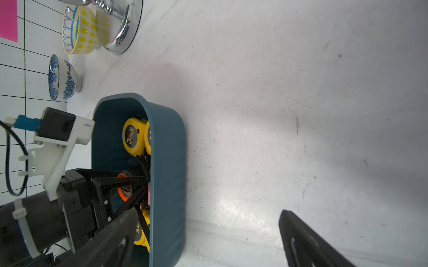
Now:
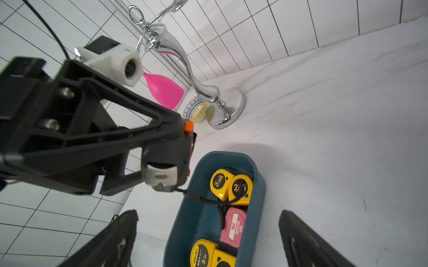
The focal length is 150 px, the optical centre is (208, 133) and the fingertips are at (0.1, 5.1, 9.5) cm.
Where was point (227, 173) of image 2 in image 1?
[137, 123]
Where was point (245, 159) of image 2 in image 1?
[137, 101]
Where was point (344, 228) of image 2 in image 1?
[272, 161]
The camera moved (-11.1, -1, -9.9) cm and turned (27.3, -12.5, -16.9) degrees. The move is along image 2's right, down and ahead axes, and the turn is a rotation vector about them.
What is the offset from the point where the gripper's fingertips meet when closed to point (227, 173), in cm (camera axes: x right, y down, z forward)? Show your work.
Match in image 1: (137, 123)
Lens distortion: small
Corrected for the turn = (137, 123) rotated by (-27.3, 12.5, 16.9) degrees = (166, 179)
Shift in x = 166 - 227 = -61 px
Pixels from centre = 166 - 208 = -42 px
Depth = (focal length * move right - pixels from centre * move ahead) / shift = (150 * (-11.1) - (-42) * (-9.9)) / (-61) = (-1665 - 415.8) / (-61) = -2080.8 / (-61) = 34.1 cm
Right of the camera ≈ 4.5 cm
Down from the camera ≈ 8.5 cm
From the fingertips = (right, down, depth) - fingertips = (4.5, 8.5, 34.1) - (0.1, 5.1, 9.5) = (4.4, 3.4, 24.6) cm
Would closing now pinch that exact spot? no
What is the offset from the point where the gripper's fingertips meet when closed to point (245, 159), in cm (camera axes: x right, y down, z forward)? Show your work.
Match in image 1: (137, 101)
Lens distortion: small
Corrected for the turn = (137, 101) rotated by (-27.3, 12.5, 16.9) degrees = (175, 159)
Shift in x = 175 - 245 = -70 px
Pixels from centre = 175 - 208 = -33 px
Depth = (focal length * move right - pixels from centre * move ahead) / shift = (150 * (-11.1) - (-33) * (-9.9)) / (-70) = (-1665 - 326.7) / (-70) = -1991.7 / (-70) = 28.5 cm
Right of the camera ≈ 7.1 cm
Down from the camera ≈ 4.5 cm
From the fingertips = (right, down, depth) - fingertips = (7.1, 4.5, 28.5) - (0.1, 5.1, 9.5) = (7.0, -0.6, 19.0) cm
Would closing now pinch that exact spot? no
